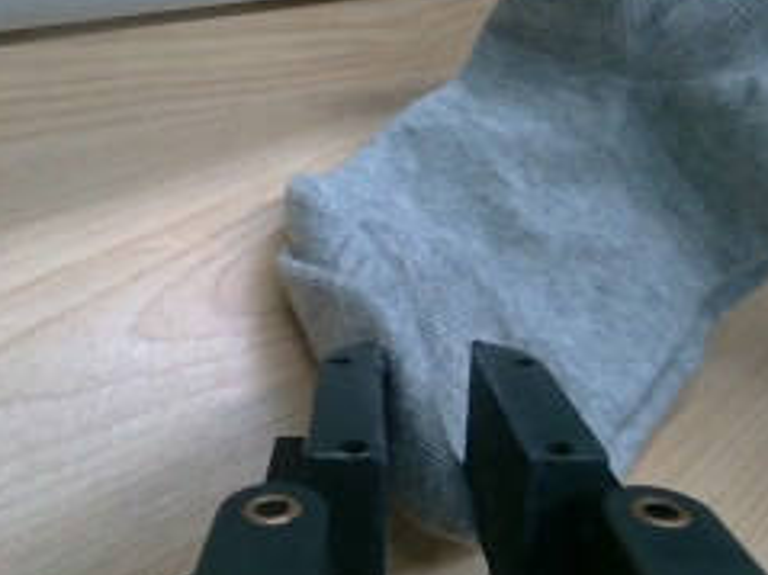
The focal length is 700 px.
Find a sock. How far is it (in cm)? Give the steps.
Pixel: (608, 203)
Edge pixels: (467, 69), (711, 324)
Size in pixels = √((711 - 467)² + (324 - 69)²) = 353 px
Real size ≈ 8.1 cm
Depth = focal length · real size / size in pixels = 700 · 8.1 / 353 = 16.1 cm
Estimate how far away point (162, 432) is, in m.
0.11
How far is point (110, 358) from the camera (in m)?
0.11
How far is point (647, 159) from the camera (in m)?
0.15
